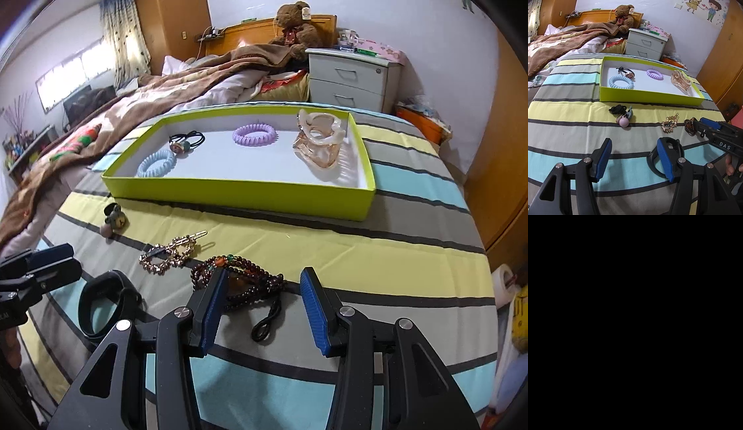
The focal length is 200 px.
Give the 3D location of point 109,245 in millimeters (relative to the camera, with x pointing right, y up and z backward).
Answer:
(-151, -23, -158)

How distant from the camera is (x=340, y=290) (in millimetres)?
116

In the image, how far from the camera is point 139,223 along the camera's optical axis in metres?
0.171

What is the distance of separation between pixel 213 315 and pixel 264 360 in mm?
46

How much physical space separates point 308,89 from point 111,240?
1050mm

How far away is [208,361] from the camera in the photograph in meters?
0.096

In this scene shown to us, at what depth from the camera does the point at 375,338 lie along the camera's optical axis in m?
0.062

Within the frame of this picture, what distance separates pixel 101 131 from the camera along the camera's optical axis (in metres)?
0.561

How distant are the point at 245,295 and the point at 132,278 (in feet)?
0.313

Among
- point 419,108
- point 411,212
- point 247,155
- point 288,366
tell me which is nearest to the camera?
point 288,366

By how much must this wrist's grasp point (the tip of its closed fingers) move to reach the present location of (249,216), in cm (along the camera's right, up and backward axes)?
(-1.1, 4.1, -3.2)

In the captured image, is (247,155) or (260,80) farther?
(260,80)

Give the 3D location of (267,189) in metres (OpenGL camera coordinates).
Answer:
(0.003, 0.023, -0.140)

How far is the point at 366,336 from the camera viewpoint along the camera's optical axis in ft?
0.197

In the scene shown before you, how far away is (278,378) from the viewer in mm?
87

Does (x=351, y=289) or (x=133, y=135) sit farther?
(x=133, y=135)

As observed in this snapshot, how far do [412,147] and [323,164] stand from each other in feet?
0.545

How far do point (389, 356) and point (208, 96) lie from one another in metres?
0.746

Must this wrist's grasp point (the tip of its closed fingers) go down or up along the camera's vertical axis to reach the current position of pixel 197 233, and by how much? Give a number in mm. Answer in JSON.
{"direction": "up", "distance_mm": 29}

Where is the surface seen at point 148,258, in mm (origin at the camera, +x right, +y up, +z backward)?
(-92, -29, -144)

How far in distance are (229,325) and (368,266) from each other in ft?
0.322

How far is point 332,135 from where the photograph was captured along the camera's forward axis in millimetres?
156

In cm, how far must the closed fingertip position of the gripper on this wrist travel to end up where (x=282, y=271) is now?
1.3

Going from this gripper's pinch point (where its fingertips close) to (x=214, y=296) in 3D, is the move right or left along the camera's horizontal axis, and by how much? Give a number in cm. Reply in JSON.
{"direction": "left", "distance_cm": 2.3}

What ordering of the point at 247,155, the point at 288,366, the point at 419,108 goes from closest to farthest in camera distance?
the point at 288,366 → the point at 247,155 → the point at 419,108

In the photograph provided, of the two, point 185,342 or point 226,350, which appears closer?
point 185,342

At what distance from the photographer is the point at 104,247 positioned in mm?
157
